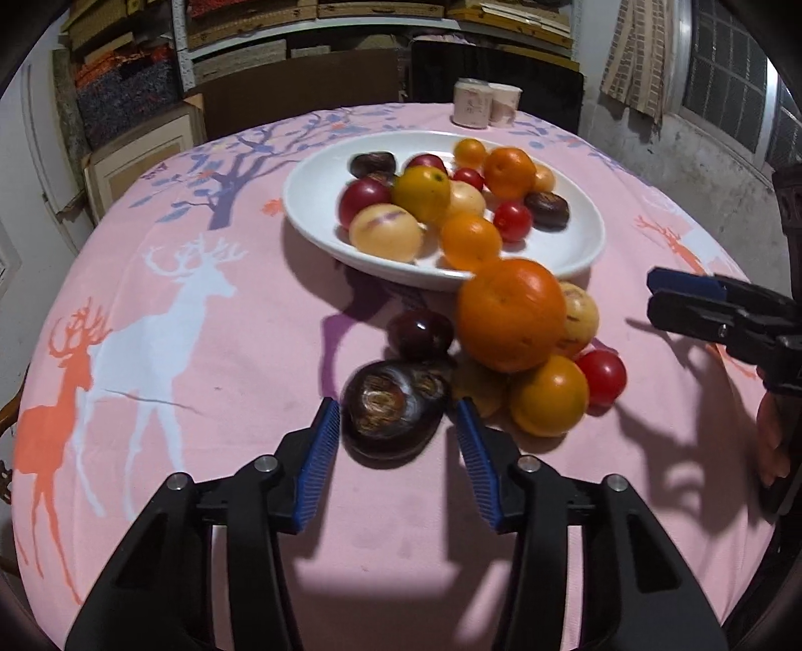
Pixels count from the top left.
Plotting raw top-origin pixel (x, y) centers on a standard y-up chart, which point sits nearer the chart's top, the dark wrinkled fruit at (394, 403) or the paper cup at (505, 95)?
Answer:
the dark wrinkled fruit
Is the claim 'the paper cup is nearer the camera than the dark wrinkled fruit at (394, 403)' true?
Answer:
no
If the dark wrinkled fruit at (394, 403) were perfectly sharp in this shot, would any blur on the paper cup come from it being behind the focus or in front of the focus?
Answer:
behind the focus
